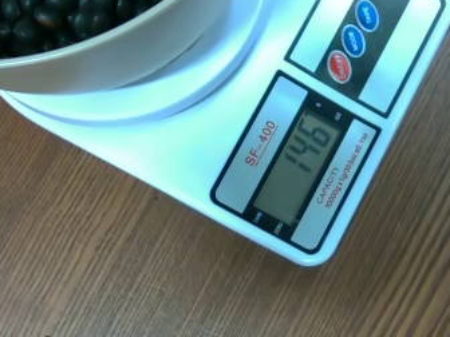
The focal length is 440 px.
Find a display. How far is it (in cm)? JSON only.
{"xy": [311, 141], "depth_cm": 20.1}
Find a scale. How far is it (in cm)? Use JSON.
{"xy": [255, 127], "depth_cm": 19.8}
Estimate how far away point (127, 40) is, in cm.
12.3
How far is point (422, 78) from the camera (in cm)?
20.9
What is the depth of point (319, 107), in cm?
20.2
